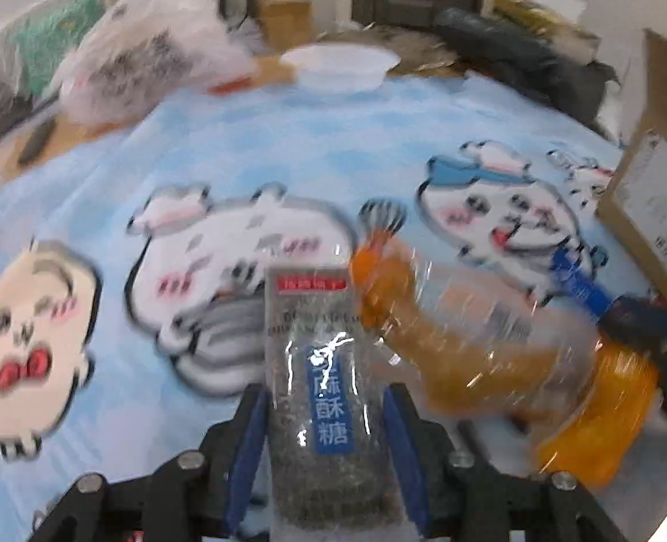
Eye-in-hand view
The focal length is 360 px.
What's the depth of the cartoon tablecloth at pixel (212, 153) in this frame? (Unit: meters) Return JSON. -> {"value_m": 0.283}
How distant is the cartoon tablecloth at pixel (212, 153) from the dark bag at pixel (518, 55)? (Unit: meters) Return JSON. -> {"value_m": 0.393}
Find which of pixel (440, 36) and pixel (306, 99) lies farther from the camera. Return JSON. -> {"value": "pixel (440, 36)"}
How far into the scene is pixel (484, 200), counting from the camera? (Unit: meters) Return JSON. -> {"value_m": 0.245}
